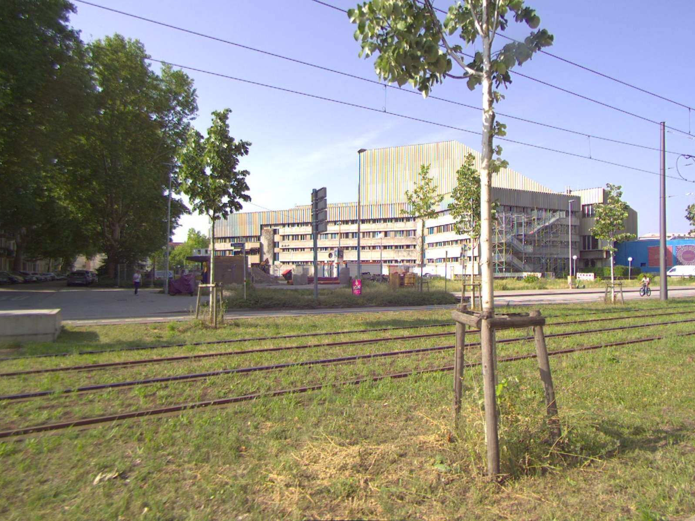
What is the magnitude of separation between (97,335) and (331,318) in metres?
6.16

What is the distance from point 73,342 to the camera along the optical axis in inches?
339

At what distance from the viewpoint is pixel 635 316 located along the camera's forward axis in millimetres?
13562

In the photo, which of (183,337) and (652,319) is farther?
(652,319)

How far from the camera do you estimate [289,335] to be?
9649 millimetres

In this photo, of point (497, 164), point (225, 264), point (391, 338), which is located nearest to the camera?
point (497, 164)

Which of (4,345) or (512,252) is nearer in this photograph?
(4,345)

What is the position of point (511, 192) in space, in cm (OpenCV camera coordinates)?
(2876, -1141, 7509)

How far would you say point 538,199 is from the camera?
7781 cm

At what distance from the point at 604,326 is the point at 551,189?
250 feet

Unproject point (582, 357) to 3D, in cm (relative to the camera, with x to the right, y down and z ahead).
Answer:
(394, 156, 714)

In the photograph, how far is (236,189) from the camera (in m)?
11.5

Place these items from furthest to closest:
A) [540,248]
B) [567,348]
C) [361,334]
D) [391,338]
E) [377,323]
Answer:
[540,248]
[377,323]
[361,334]
[391,338]
[567,348]

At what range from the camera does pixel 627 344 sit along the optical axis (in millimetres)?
8494

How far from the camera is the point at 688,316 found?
44.7ft

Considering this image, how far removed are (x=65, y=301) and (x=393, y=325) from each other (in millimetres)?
17755

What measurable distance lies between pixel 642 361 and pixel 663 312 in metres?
9.96

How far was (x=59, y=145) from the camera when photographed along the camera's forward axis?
3902 cm

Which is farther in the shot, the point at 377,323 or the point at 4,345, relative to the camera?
the point at 377,323

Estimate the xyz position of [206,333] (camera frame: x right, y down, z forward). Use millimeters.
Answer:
(-3291, 1642, 9981)

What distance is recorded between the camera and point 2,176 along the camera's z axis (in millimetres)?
43595

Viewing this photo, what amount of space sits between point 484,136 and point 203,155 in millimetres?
9063

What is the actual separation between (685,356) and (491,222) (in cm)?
639
